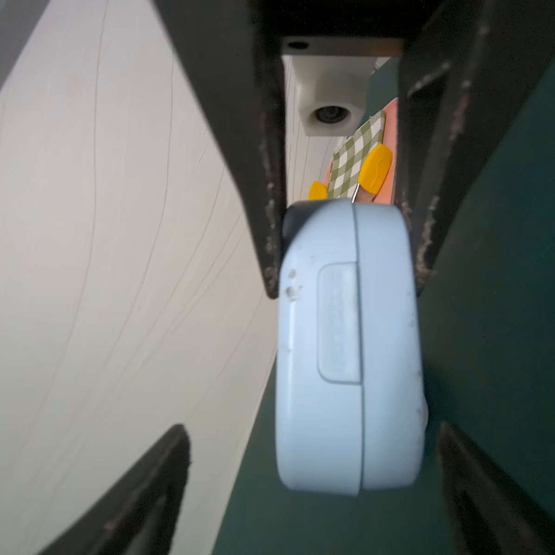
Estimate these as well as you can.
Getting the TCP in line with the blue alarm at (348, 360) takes 0.009 m to the right and 0.030 m up.
